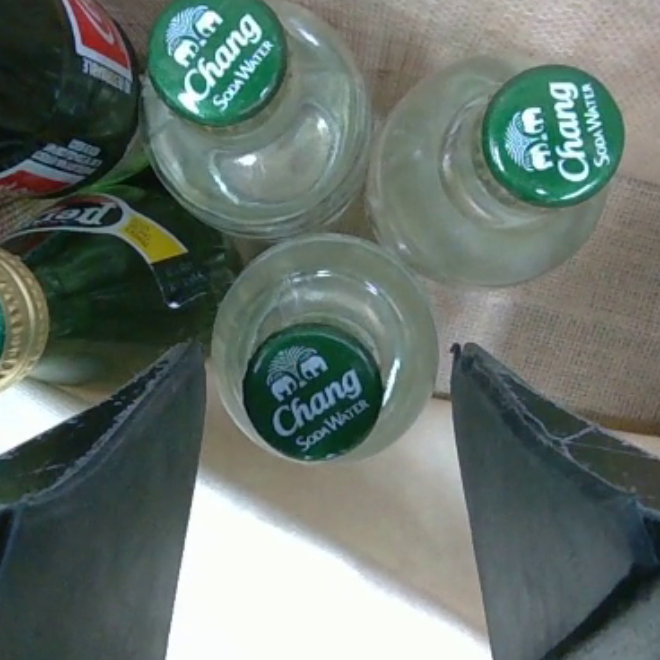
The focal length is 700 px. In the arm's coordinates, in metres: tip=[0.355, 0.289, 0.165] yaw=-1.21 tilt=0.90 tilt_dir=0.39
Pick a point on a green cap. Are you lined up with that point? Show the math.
Green cap: pixel (553, 122)
Going straight down, the gripper lands at: (326, 366)
Error right in the image ≈ 0.043 m
Error up in the image ≈ 0.047 m
Image right, in the arm's axes = (cos(yaw), sin(yaw)) = (cos(-1.21), sin(-1.21)) = (0.353, -0.936)
Image up, in the arm's axes = (-sin(yaw), cos(yaw)) = (0.936, 0.353)
Move = error right × image right + error up × image up = 0.043 × (0.353, -0.936) + 0.047 × (0.936, 0.353) = (0.059, -0.024) m
Target = tip + move = (0.355, 0.289) + (0.059, -0.024) = (0.414, 0.265) m
Length of the move = √(0.059² + (-0.024)²) = 0.064 m
Lined up (within 0.02 m)? 0.064 ≥ 0.02, so no
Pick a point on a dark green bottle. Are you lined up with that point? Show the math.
Dark green bottle: pixel (113, 277)
Going straight down, the gripper lands at: (326, 366)
Error right in the image ≈ -0.051 m
Error up in the image ≈ 0.020 m
Image right, in the arm's axes = (cos(yaw), sin(yaw)) = (cos(-1.21), sin(-1.21)) = (0.353, -0.936)
Image up, in the arm's axes = (-sin(yaw), cos(yaw)) = (0.936, 0.353)
Move = error right × image right + error up × image up = -0.051 × (0.353, -0.936) + 0.020 × (0.936, 0.353) = (0.001, 0.055) m
Target = tip + move = (0.355, 0.289) + (0.001, 0.055) = (0.356, 0.344) m
Length of the move = √(0.001² + 0.055²) = 0.055 m
Lined up (within 0.02 m)? 0.055 ≥ 0.02, so no
